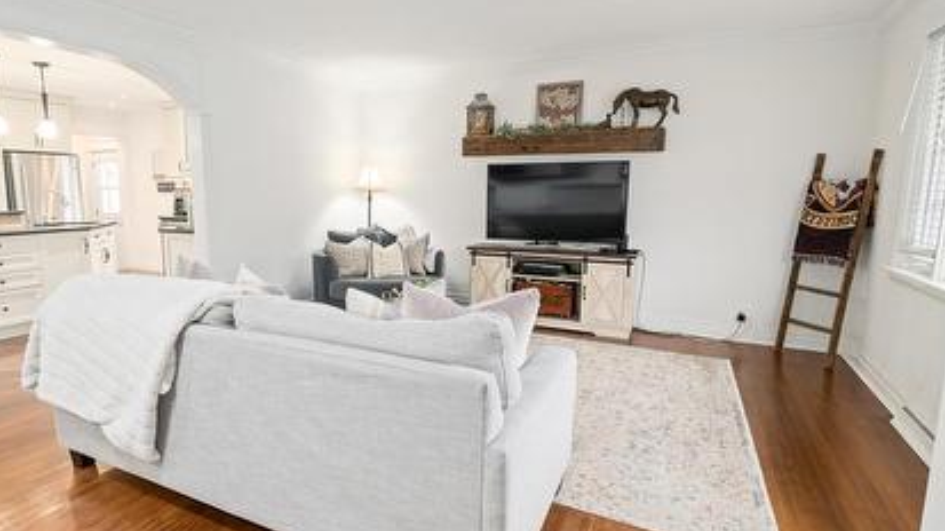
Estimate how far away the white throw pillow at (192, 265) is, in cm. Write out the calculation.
Edge pixels: (173, 266), (212, 273)
Real size ≈ 20.4 cm
Size in pixels = √((212 - 173)² + (273 - 266)²) = 40 px
Focal length ≈ 510 px
Depth = focal length × real size / size in pixels = 510 × 20.4 / 40 = 260.1 cm
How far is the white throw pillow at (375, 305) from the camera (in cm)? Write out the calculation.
Edge pixels: (344, 298), (400, 313)
Real size ≈ 20.6 cm
Size in pixels = √((400 - 344)² + (313 - 298)²) = 58 px
Depth = focal length × real size / size in pixels = 510 × 20.6 / 58 = 181.1 cm
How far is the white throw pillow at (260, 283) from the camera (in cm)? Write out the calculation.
Edge pixels: (238, 267), (289, 297)
Real size ≈ 24.8 cm
Size in pixels = √((289 - 238)² + (297 - 267)²) = 59 px
Depth = focal length × real size / size in pixels = 510 × 24.8 / 59 = 214.4 cm
